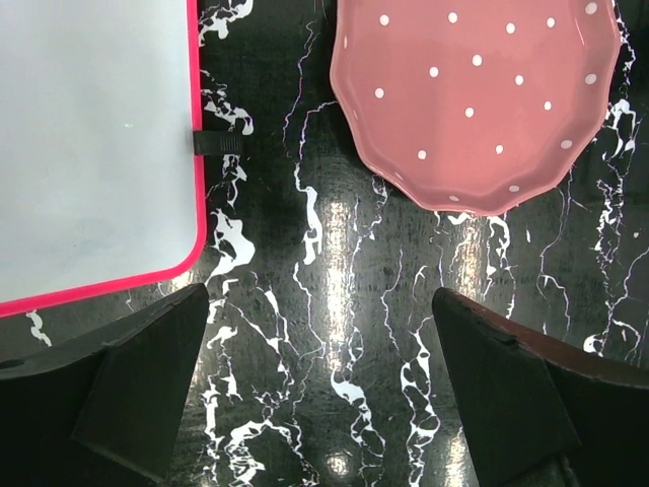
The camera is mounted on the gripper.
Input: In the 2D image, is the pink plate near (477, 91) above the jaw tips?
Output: yes
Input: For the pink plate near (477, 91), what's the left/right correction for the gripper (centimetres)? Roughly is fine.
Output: right 10 centimetres
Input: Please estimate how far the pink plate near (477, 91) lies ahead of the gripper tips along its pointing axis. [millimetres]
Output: 166 millimetres
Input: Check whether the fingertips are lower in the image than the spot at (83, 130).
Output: yes
